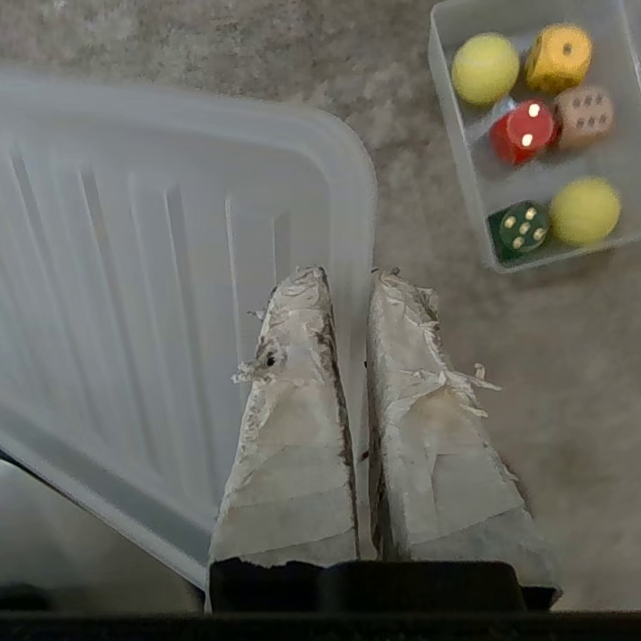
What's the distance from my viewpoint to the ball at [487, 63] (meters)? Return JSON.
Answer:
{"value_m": 0.564}
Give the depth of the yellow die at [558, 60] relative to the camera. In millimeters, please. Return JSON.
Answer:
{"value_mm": 567}
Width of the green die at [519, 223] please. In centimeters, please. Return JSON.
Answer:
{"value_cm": 5.9}
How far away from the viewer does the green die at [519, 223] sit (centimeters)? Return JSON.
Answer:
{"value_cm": 57.3}
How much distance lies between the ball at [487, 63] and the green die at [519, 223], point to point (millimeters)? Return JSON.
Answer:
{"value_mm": 160}
